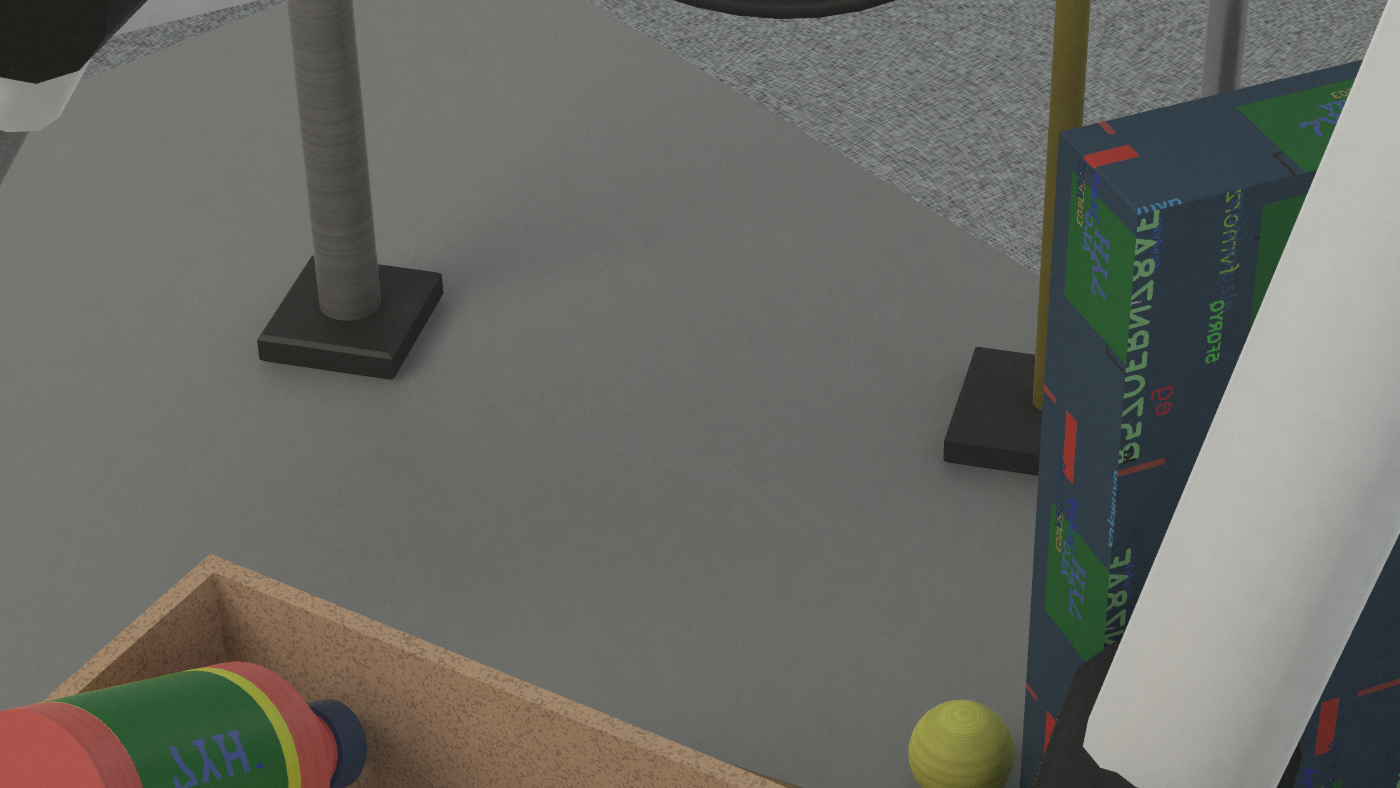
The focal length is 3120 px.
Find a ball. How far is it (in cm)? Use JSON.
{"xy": [961, 747], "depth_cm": 115.6}
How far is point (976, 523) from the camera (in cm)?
131.8
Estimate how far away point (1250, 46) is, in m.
3.431
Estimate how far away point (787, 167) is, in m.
1.545
